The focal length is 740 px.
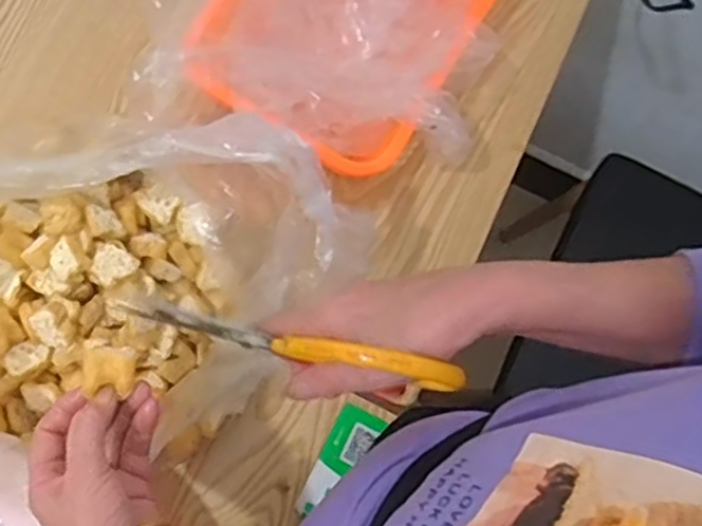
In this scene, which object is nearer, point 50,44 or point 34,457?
point 34,457

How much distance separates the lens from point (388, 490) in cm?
44.5

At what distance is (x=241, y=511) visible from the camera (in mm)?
585

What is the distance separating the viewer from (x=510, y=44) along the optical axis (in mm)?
719

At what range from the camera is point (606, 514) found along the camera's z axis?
277 mm

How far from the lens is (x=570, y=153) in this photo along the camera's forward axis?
50.40 inches

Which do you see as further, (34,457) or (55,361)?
(55,361)

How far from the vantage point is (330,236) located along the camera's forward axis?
47.4cm

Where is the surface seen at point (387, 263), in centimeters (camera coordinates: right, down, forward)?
(2.9, 0.0, 66.8)

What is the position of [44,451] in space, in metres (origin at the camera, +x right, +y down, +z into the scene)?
(-0.179, 0.111, 0.411)

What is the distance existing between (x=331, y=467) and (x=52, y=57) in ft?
1.435

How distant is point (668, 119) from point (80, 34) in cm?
78.8

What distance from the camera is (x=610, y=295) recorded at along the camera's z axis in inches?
16.06

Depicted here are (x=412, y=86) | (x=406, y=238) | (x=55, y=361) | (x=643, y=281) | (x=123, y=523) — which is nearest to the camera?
(x=123, y=523)

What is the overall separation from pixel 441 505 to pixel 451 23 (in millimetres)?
398

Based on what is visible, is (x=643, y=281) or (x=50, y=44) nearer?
(x=643, y=281)

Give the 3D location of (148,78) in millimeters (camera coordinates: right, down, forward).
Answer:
(-146, -133, 515)

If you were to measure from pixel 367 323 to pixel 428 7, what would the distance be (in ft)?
1.065

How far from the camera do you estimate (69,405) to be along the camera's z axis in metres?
0.424

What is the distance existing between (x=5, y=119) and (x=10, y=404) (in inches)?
10.14

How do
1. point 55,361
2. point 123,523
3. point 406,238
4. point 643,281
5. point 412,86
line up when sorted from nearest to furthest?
1. point 123,523
2. point 643,281
3. point 55,361
4. point 412,86
5. point 406,238

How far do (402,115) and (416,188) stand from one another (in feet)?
0.313

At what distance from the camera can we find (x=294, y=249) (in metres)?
0.506
